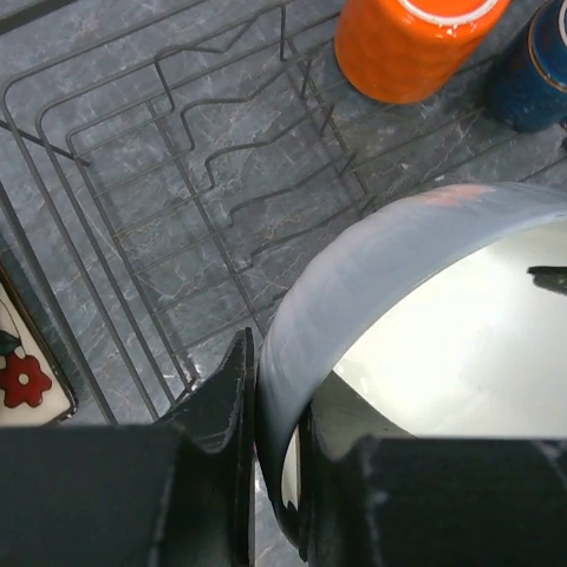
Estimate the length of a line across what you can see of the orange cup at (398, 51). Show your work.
Real span ~ 9.0 cm
Edges: (336, 51), (473, 51)
Apparent span = 473 - 336 = 137 px
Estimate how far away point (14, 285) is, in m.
0.316
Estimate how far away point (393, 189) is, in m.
0.349
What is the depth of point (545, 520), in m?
0.030
